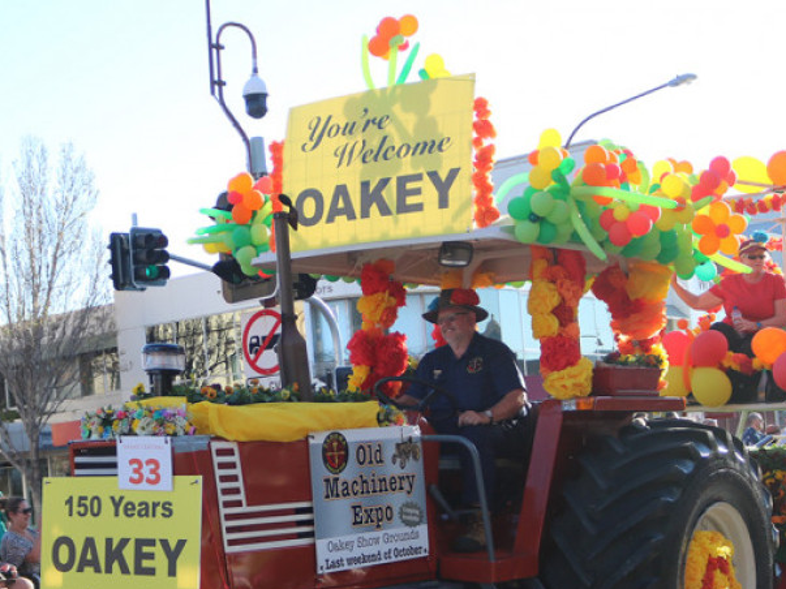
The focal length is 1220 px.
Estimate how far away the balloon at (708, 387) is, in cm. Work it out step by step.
Opposite edges: (690, 387), (732, 387)
Actual size: about 28.2 cm
Size in pixels = 732 - 690 = 42 px
Distance from the camera = focal length * actual size / size in pixels = 1220 * 28.2 / 42 = 819.1 cm
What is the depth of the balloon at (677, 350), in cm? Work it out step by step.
Opposite edges: (677, 329), (677, 366)
Actual size: about 26.9 cm
Size in pixels = 366 - 329 = 37 px
Distance from the camera = focal length * actual size / size in pixels = 1220 * 26.9 / 37 = 887.0 cm
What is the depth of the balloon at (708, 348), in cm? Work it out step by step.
Opposite edges: (688, 348), (728, 348)
Actual size: about 26.7 cm
Size in pixels = 728 - 688 = 40 px
Distance from the camera = focal length * actual size / size in pixels = 1220 * 26.7 / 40 = 814.4 cm
